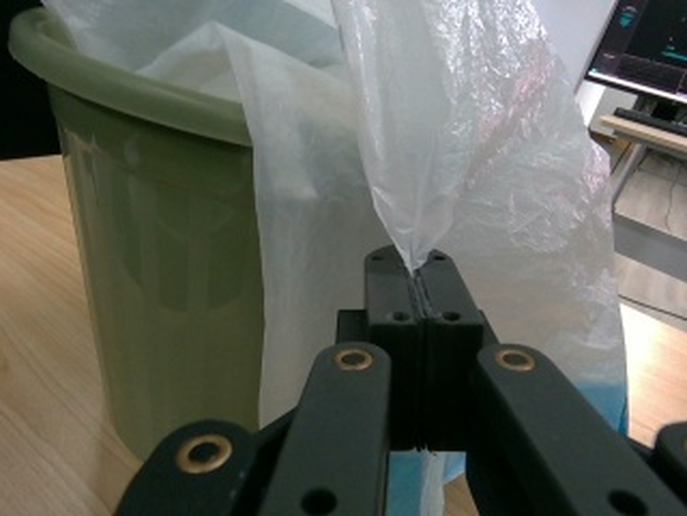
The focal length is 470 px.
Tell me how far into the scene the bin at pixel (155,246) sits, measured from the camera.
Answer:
166 mm, roughly.
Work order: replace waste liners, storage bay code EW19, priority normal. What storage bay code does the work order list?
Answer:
EW19
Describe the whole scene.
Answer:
A black gripper is pinching a piece of translucent plastic bag in front of a green bin on a light wood surface. The plastic hangs over the rim of the bin, and something blue shows near the bottom. Part of a dark screen and a desk can be seen in the background at the right.
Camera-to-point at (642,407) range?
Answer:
Maybe 372 mm.
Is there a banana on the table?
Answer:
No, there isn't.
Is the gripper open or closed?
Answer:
The gripper is closed.
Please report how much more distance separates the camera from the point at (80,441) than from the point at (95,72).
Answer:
My estimate is 116 mm.
